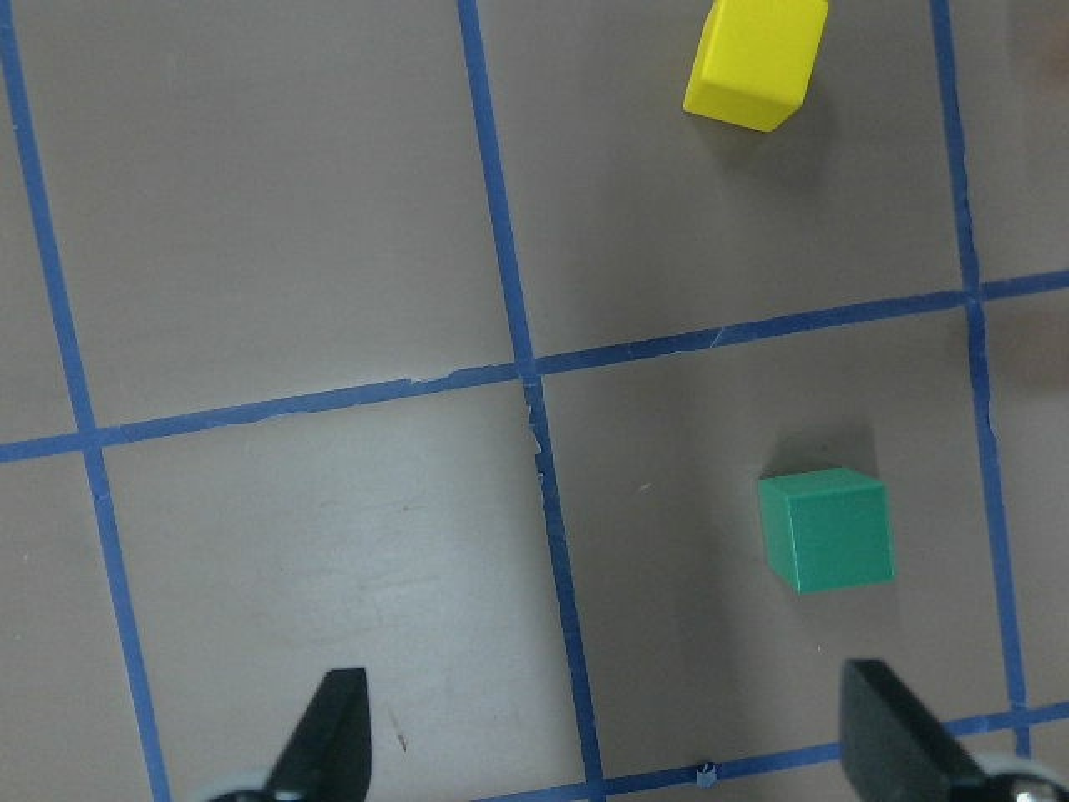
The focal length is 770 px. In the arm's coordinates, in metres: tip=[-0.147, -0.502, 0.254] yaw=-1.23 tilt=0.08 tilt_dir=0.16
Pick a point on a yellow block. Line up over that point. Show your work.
Yellow block: pixel (759, 45)
Where the gripper would land: (559, 496)
Offset right in the picture ≈ 0.093 m
Offset up in the picture ≈ 0.213 m
Picture right, in the arm's axes = (cos(yaw), sin(yaw)) = (cos(-1.23), sin(-1.23)) = (0.334, -0.942)
Picture up, in the arm's axes = (-sin(yaw), cos(yaw)) = (0.942, 0.334)
Move = offset right * picture right + offset up * picture up = 0.093 * (0.334, -0.942) + 0.213 * (0.942, 0.334) = (0.232, -0.016) m
Target = tip + move = (-0.147, -0.502) + (0.232, -0.016) = (0.085, -0.518) m
Distance to move = sqrt(0.232^2 + (-0.016)^2) = 0.233 m
Lined up already (within 0.02 m)? 0.233 >= 0.02, so no
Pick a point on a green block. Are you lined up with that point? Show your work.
Green block: pixel (825, 522)
Where the gripper would land: (559, 496)
Offset right in the picture ≈ 0.125 m
Offset up in the picture ≈ -0.007 m
Picture right, in the arm's axes = (cos(yaw), sin(yaw)) = (cos(-1.23), sin(-1.23)) = (0.334, -0.942)
Picture up, in the arm's axes = (-sin(yaw), cos(yaw)) = (0.942, 0.334)
Move = offset right * picture right + offset up * picture up = 0.125 * (0.334, -0.942) + (-0.007) * (0.942, 0.334) = (0.035, -0.120) m
Target = tip + move = (-0.147, -0.502) + (0.035, -0.120) = (-0.112, -0.622) m
Distance to move = sqrt(0.035^2 + (-0.120)^2) = 0.125 m
Lined up (within 0.02 m)? 0.125 >= 0.02, so no
